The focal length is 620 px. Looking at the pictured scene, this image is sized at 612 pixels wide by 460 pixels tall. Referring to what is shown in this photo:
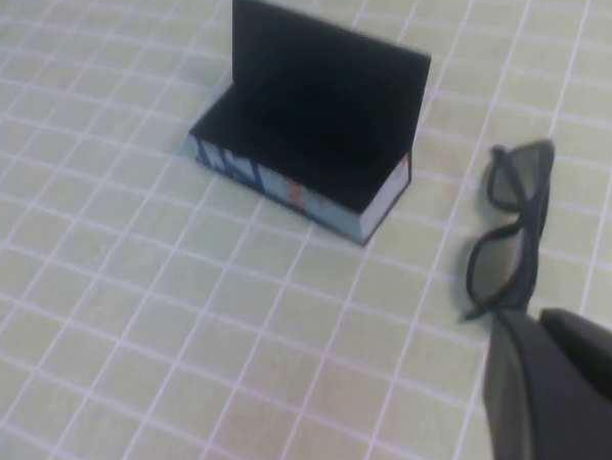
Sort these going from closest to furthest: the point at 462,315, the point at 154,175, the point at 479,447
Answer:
the point at 479,447, the point at 462,315, the point at 154,175

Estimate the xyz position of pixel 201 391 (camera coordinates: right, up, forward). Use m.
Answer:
(-0.071, -0.110, 0.419)

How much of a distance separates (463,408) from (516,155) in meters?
0.199

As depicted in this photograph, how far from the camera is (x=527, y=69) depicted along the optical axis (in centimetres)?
53.1

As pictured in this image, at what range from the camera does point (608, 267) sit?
419 millimetres

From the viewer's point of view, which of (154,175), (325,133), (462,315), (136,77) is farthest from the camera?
(136,77)

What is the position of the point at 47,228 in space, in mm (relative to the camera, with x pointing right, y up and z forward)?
(-218, 1, 526)

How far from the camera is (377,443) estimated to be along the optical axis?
38.2cm

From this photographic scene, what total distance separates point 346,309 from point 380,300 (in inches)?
0.97

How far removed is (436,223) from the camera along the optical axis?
463 millimetres

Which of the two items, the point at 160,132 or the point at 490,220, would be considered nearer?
the point at 490,220

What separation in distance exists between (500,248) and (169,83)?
0.351 m

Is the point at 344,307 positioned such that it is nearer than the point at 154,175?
Yes

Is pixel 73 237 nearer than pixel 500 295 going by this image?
No

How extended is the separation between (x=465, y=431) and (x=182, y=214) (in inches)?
10.71

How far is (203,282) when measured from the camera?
0.467 m

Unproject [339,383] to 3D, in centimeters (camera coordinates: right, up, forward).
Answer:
(2.2, -10.1, 40.8)

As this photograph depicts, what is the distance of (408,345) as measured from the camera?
0.415m

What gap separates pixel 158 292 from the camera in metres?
0.469

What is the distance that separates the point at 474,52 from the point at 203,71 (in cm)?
25.3

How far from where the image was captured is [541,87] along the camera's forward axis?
1.693 feet

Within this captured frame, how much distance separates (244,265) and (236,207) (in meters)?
0.057

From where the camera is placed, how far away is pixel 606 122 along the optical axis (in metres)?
0.485
